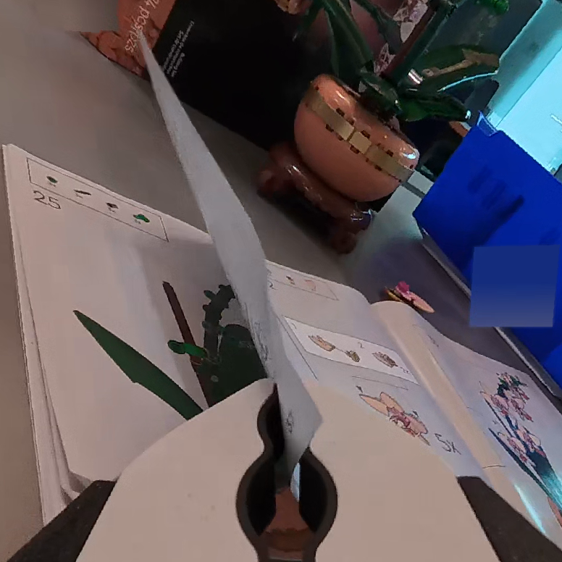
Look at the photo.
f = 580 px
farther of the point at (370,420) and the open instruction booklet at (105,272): The open instruction booklet at (105,272).
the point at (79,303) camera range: 18 centimeters.
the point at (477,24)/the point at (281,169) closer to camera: The point at (281,169).
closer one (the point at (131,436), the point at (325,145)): The point at (131,436).
